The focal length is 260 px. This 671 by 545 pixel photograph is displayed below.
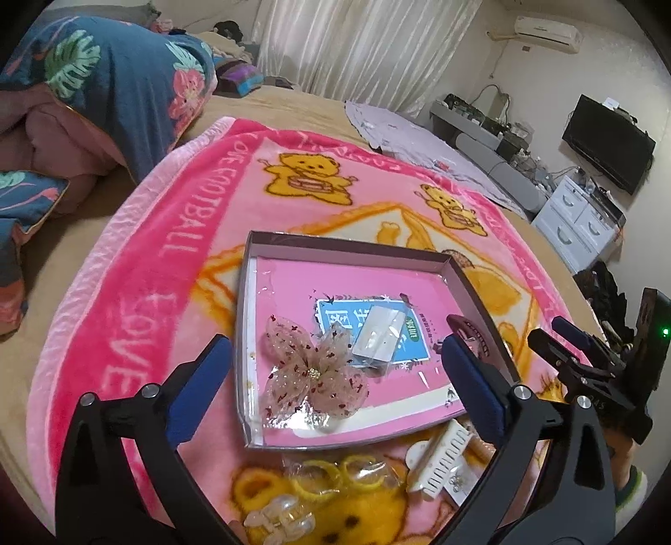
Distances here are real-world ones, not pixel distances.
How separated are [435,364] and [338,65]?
8.905 feet

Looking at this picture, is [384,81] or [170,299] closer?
[170,299]

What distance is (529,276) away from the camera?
51.3 cm

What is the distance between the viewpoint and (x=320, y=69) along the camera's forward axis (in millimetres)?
2003

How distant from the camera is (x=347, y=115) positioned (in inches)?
43.51

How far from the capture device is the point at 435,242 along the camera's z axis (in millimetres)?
471

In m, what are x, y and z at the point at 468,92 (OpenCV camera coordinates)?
(1.610, -2.114, 2.282)

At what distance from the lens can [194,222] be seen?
0.316 m

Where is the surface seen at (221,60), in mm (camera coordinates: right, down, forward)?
(-557, -1016, 868)

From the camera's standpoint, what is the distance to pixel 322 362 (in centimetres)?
20.2

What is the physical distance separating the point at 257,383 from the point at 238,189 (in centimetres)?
31.6

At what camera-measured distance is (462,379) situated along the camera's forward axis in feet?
0.294

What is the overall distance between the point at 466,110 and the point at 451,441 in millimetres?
3191

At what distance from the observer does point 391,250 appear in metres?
0.349

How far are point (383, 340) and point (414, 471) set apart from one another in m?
0.134

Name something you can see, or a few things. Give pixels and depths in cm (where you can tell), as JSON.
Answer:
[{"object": "white comb clip", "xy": [440, 465], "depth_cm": 15.0}, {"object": "shallow box tray", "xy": [352, 247], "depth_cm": 33.3}, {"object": "sheer sparkly bow", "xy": [315, 372], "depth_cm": 19.6}, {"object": "pink bear blanket", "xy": [176, 251], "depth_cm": 27.4}, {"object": "clear packet", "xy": [380, 335]}]

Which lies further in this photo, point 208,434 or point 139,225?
point 139,225

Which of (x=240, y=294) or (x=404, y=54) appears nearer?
(x=240, y=294)
